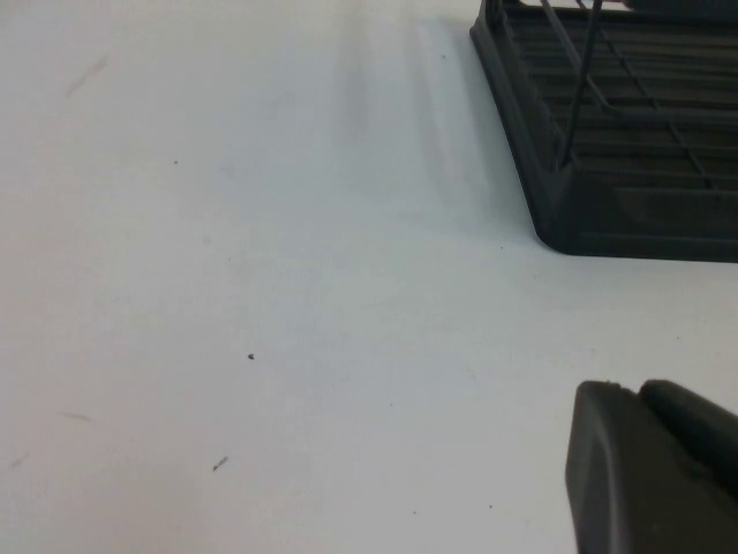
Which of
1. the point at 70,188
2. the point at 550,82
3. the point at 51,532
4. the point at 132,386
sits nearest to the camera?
the point at 51,532

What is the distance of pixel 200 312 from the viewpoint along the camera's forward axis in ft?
1.086

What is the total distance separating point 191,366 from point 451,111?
26.5cm

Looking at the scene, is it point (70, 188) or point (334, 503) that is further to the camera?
point (70, 188)

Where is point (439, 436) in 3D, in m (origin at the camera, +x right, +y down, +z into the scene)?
(0.027, 0.061, 0.280)

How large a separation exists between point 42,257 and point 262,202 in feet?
0.381

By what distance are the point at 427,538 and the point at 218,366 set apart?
118mm

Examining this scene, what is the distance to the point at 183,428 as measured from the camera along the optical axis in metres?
0.284

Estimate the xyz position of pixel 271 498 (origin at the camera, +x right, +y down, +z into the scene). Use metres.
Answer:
(-0.037, 0.079, 0.260)

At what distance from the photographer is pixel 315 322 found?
0.326 metres

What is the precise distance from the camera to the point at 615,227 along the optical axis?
0.352 metres

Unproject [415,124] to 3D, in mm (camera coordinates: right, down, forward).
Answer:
(29, -105, 462)

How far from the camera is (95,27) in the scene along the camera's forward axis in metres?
0.554

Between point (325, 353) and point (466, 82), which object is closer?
point (325, 353)

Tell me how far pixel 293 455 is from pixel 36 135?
29.1 cm

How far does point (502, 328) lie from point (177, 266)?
164 millimetres

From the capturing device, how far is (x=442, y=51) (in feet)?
1.805

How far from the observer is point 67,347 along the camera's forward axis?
0.315m

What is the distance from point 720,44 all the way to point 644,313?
1.061ft

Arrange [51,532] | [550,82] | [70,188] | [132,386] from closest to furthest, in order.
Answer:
[51,532] < [132,386] < [70,188] < [550,82]

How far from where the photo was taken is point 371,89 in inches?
19.53

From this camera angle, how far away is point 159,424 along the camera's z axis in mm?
285
